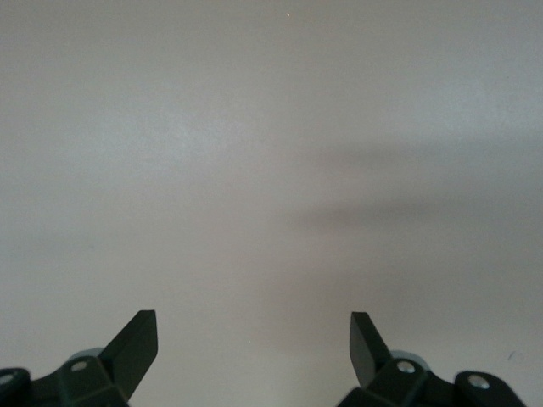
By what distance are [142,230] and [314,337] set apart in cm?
34.6

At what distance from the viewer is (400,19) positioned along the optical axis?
46.8 centimetres

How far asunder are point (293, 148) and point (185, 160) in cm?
17.1

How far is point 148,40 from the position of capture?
1.598ft

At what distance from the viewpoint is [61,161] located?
529mm

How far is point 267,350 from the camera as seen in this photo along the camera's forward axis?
1.895ft

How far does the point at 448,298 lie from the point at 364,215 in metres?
0.20

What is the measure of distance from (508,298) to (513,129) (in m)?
0.27

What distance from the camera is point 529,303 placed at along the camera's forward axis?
54.3cm

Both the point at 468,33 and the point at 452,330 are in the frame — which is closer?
the point at 468,33

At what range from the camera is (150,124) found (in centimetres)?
51.1

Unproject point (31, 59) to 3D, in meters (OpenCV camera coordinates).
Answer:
(-0.370, -0.227, 0.501)

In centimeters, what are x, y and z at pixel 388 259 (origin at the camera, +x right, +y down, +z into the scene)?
(18.7, 8.5, 53.9)

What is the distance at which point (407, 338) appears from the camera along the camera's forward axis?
1.867 ft

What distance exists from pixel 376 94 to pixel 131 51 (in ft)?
1.22

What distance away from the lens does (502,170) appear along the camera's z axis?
19.74 inches

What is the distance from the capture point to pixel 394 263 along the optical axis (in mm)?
539

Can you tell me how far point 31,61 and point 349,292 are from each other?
24.45 inches

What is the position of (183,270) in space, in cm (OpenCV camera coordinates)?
(-15.3, 10.5, 55.7)

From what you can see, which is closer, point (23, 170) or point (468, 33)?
point (468, 33)

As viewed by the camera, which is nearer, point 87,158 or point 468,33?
point 468,33
